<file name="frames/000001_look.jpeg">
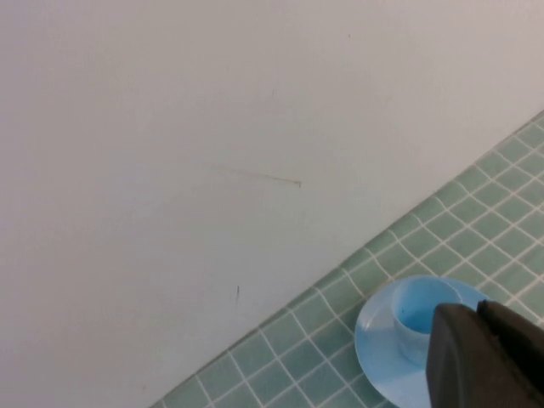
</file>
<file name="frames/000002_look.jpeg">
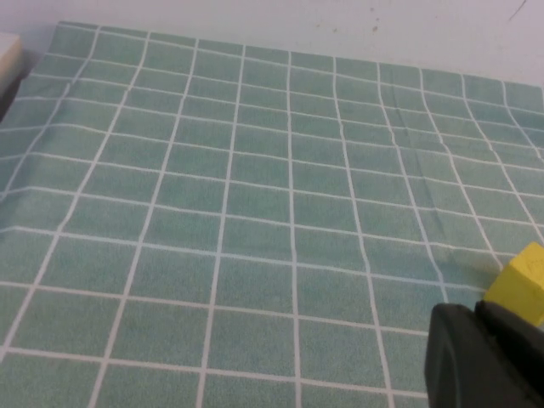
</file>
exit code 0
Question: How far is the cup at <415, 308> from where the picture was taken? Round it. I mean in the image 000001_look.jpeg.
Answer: 61 cm.

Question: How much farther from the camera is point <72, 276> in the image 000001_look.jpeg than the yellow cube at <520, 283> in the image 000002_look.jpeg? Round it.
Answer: 15 cm.

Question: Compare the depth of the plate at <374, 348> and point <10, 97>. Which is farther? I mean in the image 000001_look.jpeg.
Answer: The plate at <374, 348>.

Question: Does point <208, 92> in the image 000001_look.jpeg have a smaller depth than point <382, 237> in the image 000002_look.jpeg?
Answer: No.

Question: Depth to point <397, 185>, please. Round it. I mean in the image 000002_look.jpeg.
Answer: 42 cm.

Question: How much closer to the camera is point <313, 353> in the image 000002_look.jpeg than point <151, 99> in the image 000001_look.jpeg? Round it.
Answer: 13 cm.

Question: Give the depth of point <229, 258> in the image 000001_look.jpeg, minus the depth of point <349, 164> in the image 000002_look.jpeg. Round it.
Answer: 15 cm.

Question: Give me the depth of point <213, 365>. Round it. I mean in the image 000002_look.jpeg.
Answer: 27 cm.

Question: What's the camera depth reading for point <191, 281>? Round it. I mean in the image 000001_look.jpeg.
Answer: 55 cm.

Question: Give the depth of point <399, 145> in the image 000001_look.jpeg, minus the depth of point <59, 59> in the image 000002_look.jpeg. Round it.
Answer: 20 cm.

